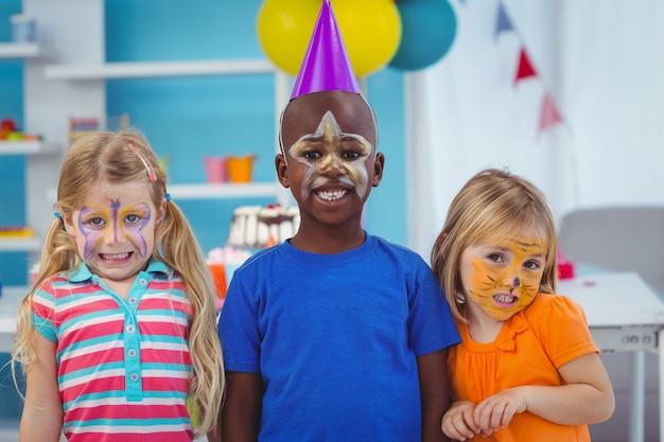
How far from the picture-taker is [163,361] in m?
1.25

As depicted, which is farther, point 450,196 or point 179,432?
point 450,196

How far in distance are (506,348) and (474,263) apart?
0.48 feet

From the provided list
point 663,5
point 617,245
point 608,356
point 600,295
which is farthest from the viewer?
point 663,5

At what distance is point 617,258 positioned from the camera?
10.5ft

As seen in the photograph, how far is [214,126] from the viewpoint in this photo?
13.1ft

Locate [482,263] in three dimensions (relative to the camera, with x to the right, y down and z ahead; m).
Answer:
(0.24, 0.07, 1.29)

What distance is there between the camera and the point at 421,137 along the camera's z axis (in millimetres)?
4008

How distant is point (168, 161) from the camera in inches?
142

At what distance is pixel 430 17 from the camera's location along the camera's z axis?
2.84 meters

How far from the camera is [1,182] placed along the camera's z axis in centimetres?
399

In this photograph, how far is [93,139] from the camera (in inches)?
52.1

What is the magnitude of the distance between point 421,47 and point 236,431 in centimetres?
198

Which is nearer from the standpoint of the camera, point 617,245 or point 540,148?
point 617,245

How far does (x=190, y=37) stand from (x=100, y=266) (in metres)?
2.92

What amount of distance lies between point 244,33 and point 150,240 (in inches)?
113

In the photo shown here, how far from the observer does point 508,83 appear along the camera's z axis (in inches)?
156

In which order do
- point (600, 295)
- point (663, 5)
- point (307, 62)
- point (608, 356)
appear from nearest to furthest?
1. point (307, 62)
2. point (600, 295)
3. point (608, 356)
4. point (663, 5)

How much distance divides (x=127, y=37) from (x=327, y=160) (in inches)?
122

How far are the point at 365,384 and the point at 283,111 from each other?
44 centimetres

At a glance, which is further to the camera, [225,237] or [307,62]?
[225,237]

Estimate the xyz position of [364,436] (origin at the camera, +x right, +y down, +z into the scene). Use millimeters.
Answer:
(48, 322, 1180)

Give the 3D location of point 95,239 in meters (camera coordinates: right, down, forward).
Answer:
(-0.38, 0.03, 1.27)
